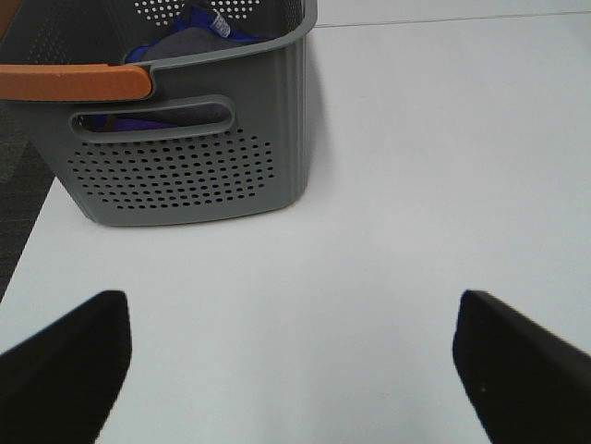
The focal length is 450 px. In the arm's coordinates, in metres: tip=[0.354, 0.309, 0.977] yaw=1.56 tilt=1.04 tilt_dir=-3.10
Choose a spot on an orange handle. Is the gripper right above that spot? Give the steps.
Orange handle: at (75, 83)
Where the gripper would land: below the picture
Gap right in the picture: about -0.144 m
Gap up in the picture: about 0.191 m
Picture right, in the arm's axes = (cos(yaw), sin(yaw)) = (cos(1.56), sin(1.56)) = (0.011, 1.000)
Picture up, in the arm's axes = (-sin(yaw), cos(yaw)) = (-1.000, 0.011)
Move = gap right * picture right + gap up * picture up = -0.144 * (0.011, 1.000) + 0.191 * (-1.000, 0.011) = (-0.193, -0.142) m
Target = tip + move = (0.354, 0.309) + (-0.193, -0.142) = (0.161, 0.167) m
Length of the move = sqrt((-0.193)^2 + (-0.142)^2) = 0.240 m
Lined up (within 0.02 m)? 0.240 >= 0.02, so no
